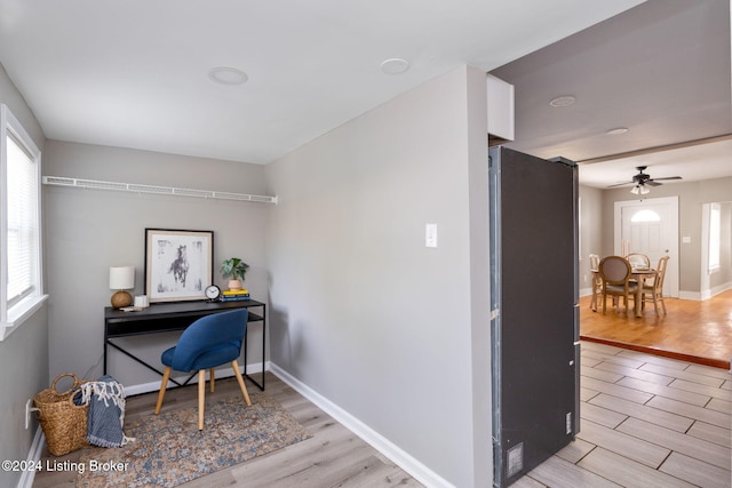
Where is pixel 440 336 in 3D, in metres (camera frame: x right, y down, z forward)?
(0.40, 0.50, 2.04)

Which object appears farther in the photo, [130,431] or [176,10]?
[130,431]

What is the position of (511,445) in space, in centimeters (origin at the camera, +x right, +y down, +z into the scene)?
(79, 109, 206)

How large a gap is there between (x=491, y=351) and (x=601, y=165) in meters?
5.01

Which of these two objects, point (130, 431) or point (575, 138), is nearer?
point (130, 431)

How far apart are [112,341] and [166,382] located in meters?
0.81

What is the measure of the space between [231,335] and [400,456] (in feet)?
4.92

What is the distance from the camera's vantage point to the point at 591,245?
8188mm

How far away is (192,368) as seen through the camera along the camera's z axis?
9.00ft

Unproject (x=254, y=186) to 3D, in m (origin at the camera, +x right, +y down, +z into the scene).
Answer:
(-1.21, -0.62, 4.12)

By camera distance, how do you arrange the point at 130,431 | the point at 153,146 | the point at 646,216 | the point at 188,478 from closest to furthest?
the point at 188,478, the point at 130,431, the point at 153,146, the point at 646,216

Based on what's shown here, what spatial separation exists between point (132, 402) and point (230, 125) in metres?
2.48

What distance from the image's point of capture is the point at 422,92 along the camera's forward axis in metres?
2.13

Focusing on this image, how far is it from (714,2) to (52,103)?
353cm

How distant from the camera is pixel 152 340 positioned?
138 inches

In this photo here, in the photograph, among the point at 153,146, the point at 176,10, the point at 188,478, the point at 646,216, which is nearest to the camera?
the point at 176,10

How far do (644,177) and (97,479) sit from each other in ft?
23.5

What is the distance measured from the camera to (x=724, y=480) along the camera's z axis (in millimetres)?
2092

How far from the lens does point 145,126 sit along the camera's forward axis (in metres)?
2.84

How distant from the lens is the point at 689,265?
297 inches

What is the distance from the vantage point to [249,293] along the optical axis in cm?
402

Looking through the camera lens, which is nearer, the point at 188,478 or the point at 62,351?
the point at 188,478

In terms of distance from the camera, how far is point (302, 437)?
261 centimetres
